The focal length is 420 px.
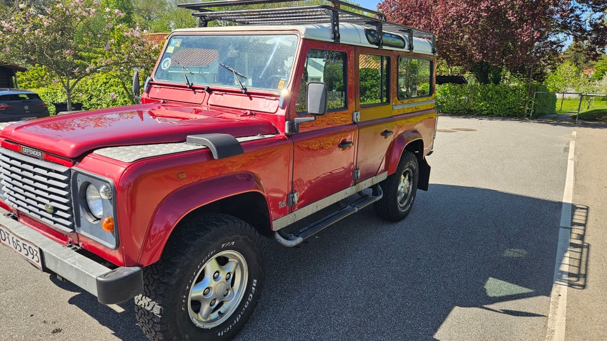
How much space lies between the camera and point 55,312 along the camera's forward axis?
3346 mm

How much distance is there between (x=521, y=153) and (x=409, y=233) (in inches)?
282

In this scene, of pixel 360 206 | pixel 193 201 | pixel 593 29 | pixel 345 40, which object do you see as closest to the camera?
pixel 193 201

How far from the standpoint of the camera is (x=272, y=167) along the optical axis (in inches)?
128

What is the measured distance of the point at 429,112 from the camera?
5.93 meters

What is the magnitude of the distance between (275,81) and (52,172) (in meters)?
1.79

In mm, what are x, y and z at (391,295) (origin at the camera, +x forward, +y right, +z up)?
(3814, 805, -1139)

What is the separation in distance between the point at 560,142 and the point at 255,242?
12.8 metres

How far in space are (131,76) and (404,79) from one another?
10523 millimetres

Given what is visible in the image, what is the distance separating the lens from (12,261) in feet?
13.6

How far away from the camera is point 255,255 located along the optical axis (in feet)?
10.3

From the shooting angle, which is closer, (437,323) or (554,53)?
(437,323)

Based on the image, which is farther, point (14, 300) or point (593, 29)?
point (593, 29)

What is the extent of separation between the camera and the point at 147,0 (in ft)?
187

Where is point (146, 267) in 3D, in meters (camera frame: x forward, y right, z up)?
(2.62, -0.99, -0.61)

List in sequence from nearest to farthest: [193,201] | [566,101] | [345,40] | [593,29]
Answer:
[193,201] → [345,40] → [593,29] → [566,101]

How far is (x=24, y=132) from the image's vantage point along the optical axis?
2.89 meters

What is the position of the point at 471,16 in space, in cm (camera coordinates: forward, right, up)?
(1742, 700, 642)

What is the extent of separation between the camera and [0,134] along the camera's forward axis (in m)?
3.07

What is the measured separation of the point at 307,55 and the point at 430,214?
343 centimetres

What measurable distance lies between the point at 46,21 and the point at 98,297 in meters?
14.2

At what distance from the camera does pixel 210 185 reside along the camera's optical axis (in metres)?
2.72

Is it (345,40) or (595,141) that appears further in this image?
(595,141)
